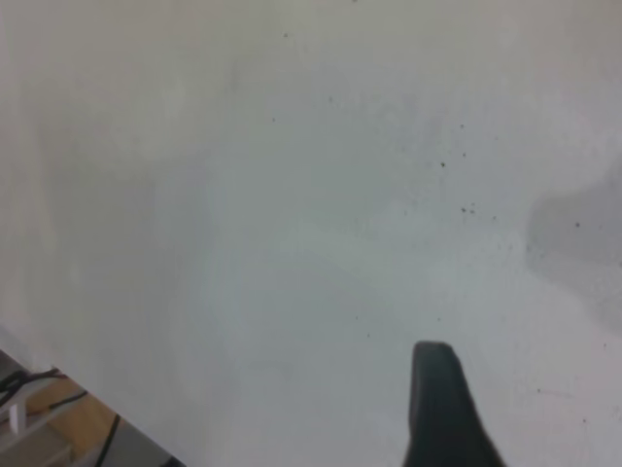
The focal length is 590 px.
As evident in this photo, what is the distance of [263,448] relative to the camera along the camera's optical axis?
0.283m

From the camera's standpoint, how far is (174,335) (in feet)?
0.954

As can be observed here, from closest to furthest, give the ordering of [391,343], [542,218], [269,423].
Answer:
[542,218], [391,343], [269,423]

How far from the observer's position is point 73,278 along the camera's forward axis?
0.319m

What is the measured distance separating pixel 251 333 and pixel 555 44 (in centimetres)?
16.5

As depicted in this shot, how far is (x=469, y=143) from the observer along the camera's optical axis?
184 mm

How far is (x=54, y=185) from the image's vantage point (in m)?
0.300

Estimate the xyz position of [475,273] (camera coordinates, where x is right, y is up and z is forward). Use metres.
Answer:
(0.057, -0.012, 0.197)

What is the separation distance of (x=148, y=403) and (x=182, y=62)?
185 mm

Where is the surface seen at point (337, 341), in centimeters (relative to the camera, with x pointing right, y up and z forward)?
(1.3, -4.2, 23.8)

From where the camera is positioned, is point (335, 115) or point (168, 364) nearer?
point (335, 115)

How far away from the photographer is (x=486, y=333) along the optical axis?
202mm

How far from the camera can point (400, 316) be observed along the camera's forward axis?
0.218 m

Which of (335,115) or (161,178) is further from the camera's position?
(161,178)

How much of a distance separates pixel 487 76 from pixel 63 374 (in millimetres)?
303

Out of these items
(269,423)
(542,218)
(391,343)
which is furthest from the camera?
(269,423)

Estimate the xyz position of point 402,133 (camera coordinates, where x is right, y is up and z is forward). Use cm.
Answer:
(3.2, 3.4, 19.5)

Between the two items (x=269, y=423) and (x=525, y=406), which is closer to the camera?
(x=525, y=406)

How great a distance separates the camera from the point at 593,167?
6.62 inches

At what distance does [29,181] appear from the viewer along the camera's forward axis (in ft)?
1.016

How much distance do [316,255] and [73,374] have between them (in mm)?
200

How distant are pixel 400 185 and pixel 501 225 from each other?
0.035 metres

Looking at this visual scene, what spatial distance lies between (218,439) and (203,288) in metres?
0.084
